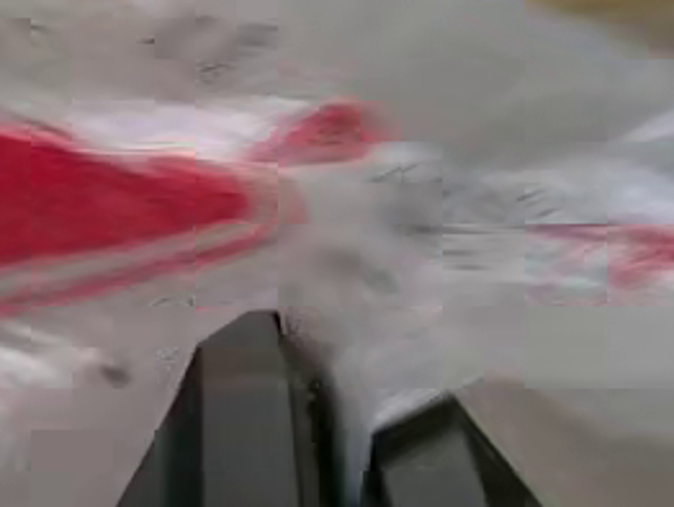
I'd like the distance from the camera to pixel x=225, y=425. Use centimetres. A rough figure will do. 7 cm
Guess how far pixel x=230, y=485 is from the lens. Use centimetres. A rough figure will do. 7 cm
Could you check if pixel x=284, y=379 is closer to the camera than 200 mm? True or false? true
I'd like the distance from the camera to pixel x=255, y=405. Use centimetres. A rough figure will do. 7 cm
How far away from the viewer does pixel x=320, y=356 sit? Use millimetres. 83 mm
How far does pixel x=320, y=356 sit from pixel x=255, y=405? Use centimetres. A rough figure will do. 1 cm
